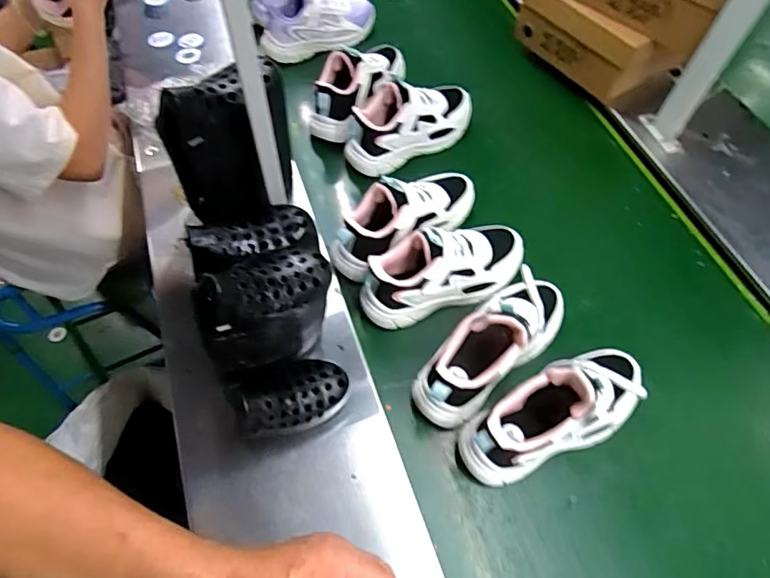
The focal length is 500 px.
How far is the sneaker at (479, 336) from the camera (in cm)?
60.6
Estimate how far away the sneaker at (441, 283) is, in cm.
66.7
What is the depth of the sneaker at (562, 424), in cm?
56.3
